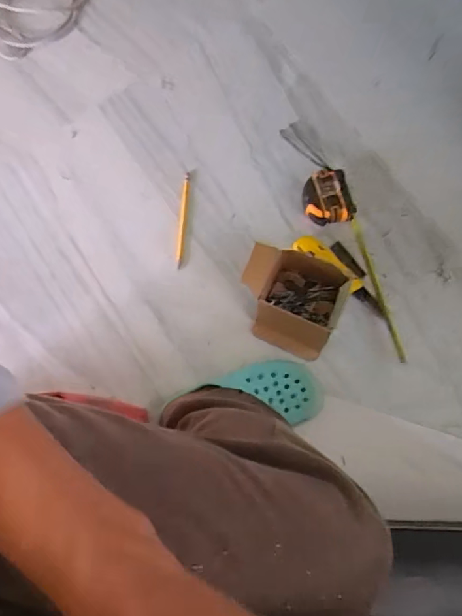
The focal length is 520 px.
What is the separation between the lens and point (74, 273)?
3.000 feet

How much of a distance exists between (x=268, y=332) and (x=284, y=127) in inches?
16.33

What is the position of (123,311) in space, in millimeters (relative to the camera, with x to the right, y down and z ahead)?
(-187, 7, 898)

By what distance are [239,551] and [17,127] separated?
0.956m

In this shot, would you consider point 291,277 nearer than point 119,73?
Yes

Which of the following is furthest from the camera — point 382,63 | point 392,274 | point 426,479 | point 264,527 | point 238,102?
point 382,63

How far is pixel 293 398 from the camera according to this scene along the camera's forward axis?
0.793 meters

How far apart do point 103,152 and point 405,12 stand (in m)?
0.676

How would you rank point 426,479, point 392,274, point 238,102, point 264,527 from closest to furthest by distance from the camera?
point 264,527, point 426,479, point 392,274, point 238,102

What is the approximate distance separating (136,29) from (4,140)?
34.6cm

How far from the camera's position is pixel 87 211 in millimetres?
929

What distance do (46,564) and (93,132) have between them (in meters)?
0.897

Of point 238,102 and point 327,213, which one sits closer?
point 327,213

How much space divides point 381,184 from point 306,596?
0.813 meters

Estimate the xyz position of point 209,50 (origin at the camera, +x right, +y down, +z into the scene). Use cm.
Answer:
(-4.3, -51.6, 104.4)

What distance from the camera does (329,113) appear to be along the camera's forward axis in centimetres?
99.6

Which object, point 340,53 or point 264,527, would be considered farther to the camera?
point 340,53

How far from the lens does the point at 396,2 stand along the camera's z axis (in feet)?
3.450

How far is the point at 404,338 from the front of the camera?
0.863 metres

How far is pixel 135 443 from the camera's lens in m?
0.373

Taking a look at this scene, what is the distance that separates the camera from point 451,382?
82.4 cm

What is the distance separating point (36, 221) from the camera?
93.8 centimetres

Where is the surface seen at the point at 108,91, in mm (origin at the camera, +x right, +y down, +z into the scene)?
(-237, -418, 1003)
